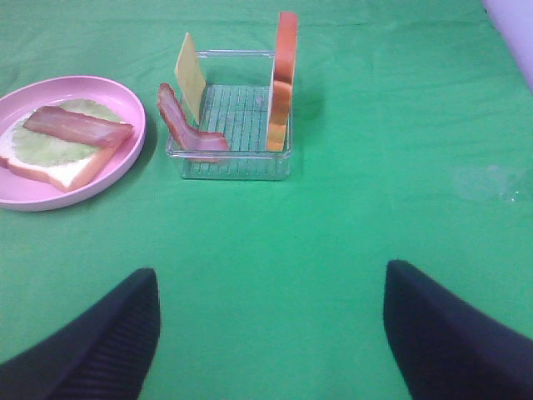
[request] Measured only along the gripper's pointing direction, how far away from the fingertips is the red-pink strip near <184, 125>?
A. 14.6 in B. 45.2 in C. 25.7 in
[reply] A.
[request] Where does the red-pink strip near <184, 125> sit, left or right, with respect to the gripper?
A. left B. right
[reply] A.
